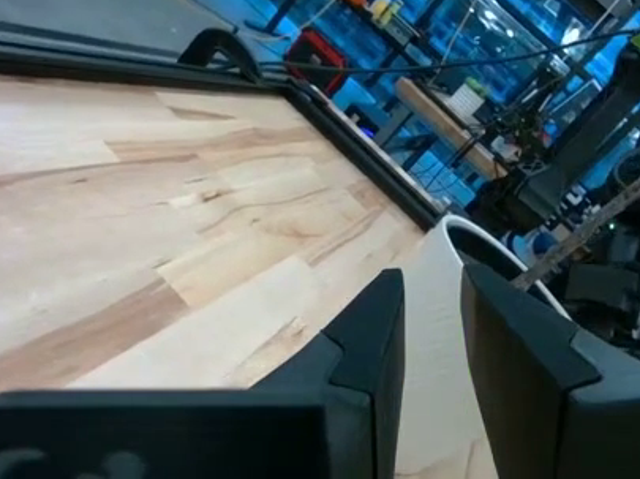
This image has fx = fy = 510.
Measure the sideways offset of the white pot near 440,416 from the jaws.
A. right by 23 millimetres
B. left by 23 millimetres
A.
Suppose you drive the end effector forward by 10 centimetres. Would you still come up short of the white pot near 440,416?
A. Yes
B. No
A.
